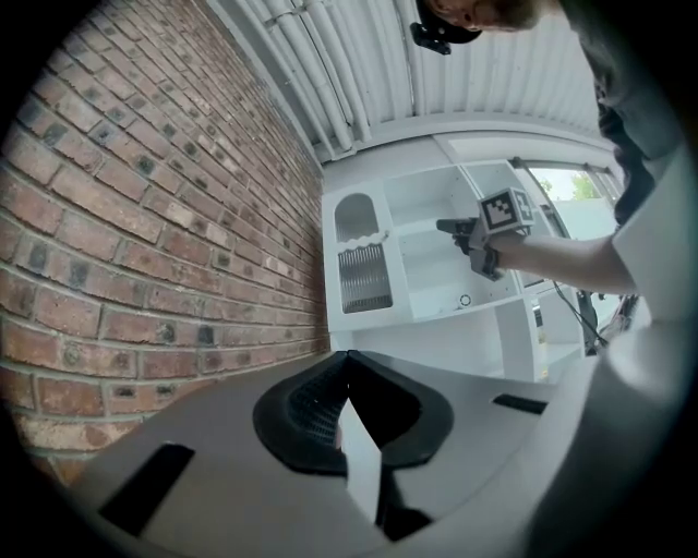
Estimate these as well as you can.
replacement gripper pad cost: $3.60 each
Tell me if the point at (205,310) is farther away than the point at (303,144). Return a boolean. False
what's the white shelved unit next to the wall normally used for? storing or displaying things
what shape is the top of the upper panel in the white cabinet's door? It's rounded, like an arch.
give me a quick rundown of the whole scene Fisheye view past a gripper with black fingers, with a brick wall on the left and a white cabinet with open shelves ahead. A person on the right is reaching toward the shelves with a device that has black-and-white square markers on it. There's pale ribbed paneling and white pipes up top, and a window with greenery outside on the right.
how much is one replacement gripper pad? $3.60
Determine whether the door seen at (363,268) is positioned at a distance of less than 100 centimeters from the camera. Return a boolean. True
